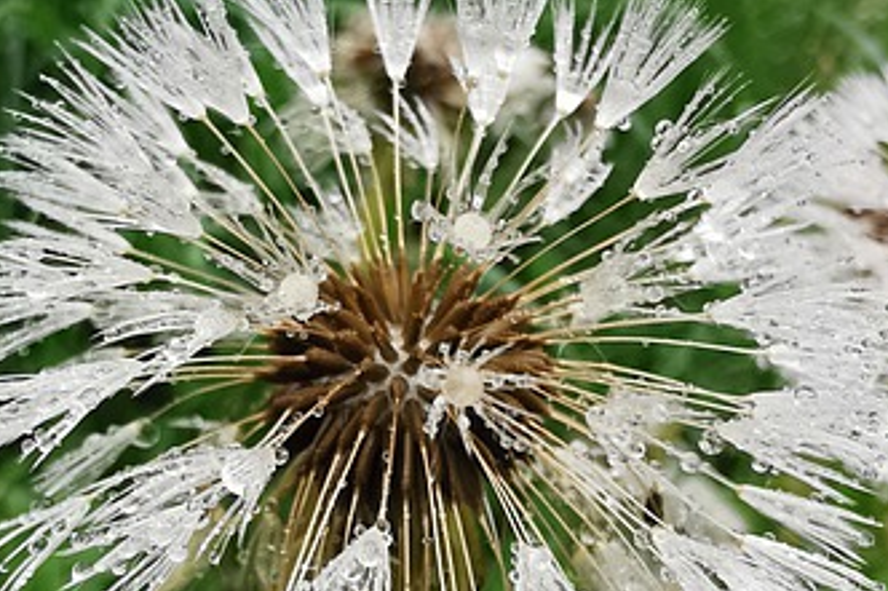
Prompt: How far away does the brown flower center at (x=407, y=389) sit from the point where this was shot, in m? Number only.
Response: 0.128

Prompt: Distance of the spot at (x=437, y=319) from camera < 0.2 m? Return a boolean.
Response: True

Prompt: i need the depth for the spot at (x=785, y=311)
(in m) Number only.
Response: 0.131

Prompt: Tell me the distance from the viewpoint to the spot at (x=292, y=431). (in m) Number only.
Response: 0.129

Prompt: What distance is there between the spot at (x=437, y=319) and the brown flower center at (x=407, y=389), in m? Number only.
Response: 0.005

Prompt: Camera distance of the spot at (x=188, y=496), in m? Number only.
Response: 0.130

